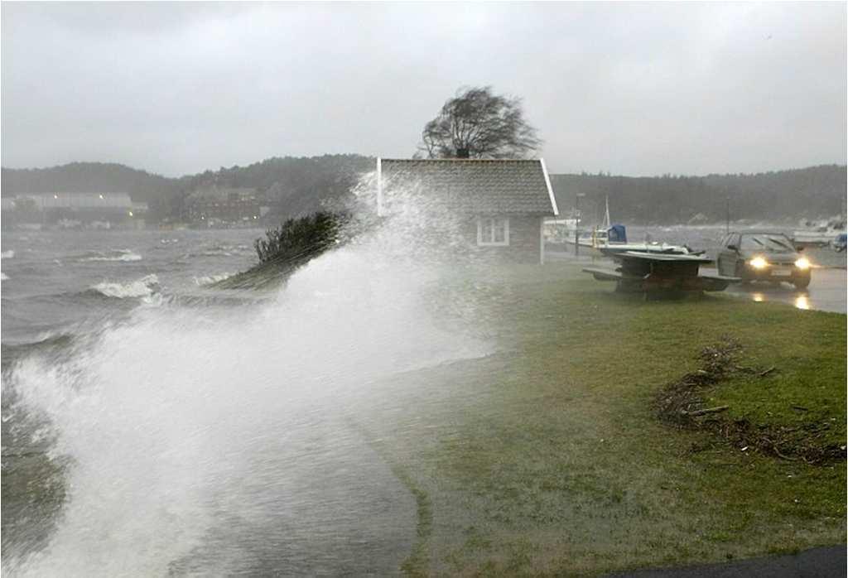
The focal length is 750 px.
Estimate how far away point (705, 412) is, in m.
5.75
